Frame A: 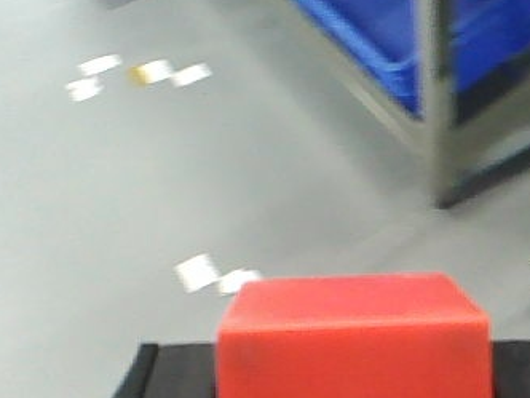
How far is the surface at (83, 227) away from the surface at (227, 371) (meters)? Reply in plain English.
1.43 metres
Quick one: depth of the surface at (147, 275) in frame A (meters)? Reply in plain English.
1.40 metres or so.
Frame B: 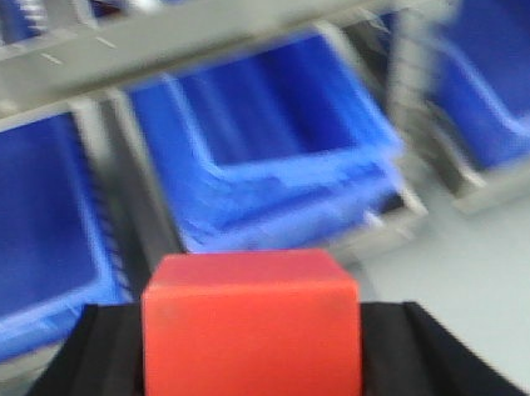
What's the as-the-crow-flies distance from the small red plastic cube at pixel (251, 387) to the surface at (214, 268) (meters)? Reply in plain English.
Looks like 0.02 metres.
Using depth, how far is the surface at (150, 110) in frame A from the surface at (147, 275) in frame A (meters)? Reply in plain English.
approx 0.40 metres
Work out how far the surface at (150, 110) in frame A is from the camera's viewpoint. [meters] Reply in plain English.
1.65 metres.
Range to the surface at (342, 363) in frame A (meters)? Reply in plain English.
0.10 metres.
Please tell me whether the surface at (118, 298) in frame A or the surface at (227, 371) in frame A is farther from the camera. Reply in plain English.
That would be the surface at (118, 298) in frame A.
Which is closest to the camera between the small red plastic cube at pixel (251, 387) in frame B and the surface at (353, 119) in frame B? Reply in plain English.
The small red plastic cube at pixel (251, 387) in frame B is closer.
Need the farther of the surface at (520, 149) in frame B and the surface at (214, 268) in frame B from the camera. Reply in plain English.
The surface at (520, 149) in frame B is farther.
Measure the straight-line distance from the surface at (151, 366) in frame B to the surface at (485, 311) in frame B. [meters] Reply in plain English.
Around 1.18 metres.
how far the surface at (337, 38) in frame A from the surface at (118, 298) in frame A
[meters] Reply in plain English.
About 0.61 metres apart.
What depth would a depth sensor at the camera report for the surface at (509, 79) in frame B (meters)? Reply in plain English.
Looks like 1.24 metres.
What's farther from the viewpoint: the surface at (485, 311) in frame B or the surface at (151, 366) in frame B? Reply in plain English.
The surface at (485, 311) in frame B, by depth.
